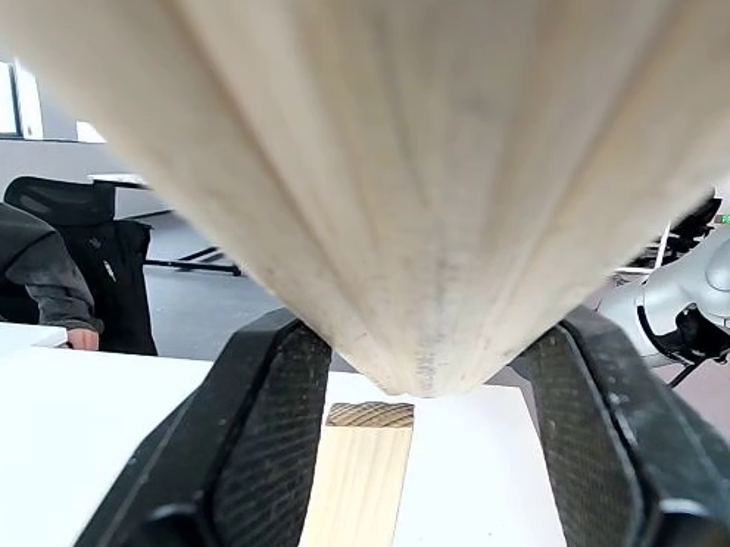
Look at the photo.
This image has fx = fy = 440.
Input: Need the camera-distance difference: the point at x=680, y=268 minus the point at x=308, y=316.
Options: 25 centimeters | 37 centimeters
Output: 25 centimeters
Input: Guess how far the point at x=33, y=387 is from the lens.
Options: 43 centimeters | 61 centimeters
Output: 61 centimeters
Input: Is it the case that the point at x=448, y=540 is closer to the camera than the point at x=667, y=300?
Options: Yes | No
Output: No
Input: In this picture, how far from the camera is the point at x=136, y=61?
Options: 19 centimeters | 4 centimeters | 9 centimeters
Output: 4 centimeters
